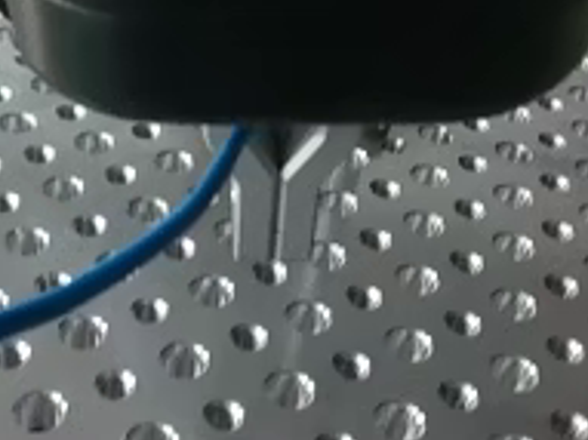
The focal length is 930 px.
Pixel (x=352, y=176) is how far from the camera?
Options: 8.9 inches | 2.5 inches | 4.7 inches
8.9 inches
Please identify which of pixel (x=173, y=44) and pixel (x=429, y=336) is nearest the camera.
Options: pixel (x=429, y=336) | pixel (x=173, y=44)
pixel (x=173, y=44)
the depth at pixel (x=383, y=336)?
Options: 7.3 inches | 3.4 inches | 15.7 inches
7.3 inches
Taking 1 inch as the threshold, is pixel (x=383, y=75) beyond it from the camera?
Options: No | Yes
Yes
